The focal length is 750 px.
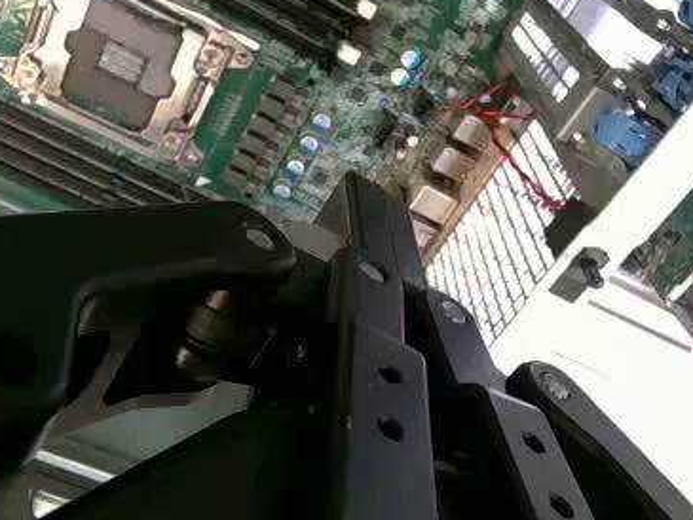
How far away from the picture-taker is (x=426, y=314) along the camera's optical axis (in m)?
0.120

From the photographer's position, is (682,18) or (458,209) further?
(458,209)

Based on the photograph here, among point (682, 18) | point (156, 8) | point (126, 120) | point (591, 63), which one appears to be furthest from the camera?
point (126, 120)

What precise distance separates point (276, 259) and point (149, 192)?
0.279 m

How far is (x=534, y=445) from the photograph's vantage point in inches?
3.72

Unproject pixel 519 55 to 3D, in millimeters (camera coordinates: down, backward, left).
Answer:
(-81, -297, -69)

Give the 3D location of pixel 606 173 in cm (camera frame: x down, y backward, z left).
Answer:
(-2.6, -22.5, -7.8)

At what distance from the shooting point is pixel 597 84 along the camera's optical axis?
232mm

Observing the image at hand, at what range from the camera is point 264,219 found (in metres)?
0.116

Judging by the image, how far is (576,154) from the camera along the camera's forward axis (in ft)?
0.800

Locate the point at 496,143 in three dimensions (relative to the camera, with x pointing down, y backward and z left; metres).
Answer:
(-0.051, -0.327, -0.065)

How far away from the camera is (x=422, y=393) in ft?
0.298

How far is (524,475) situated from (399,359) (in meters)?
0.020

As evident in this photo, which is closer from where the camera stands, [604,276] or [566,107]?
[604,276]

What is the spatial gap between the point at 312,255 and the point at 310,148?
23.3 centimetres

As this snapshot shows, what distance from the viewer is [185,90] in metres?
0.337

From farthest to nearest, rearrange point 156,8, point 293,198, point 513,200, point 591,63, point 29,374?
point 293,198, point 156,8, point 513,200, point 591,63, point 29,374

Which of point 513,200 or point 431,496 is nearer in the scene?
point 431,496

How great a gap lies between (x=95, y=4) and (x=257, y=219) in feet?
0.813

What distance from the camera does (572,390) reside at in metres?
0.118

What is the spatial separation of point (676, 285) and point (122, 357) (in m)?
0.289

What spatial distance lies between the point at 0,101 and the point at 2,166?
3.3 cm

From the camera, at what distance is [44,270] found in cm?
8.2
